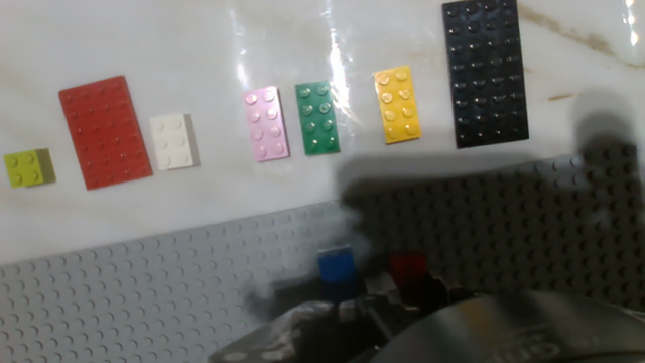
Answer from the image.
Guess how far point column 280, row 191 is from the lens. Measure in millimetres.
Its depth is about 214 mm.
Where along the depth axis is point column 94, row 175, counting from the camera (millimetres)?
Its depth is about 214 mm.
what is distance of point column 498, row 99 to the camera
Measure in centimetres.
Looks like 20.4 cm.
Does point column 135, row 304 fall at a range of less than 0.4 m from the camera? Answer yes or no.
yes
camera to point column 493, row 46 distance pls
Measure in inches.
About 7.9 in.
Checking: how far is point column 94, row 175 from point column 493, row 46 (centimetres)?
Roughly 19.1 cm in a straight line.
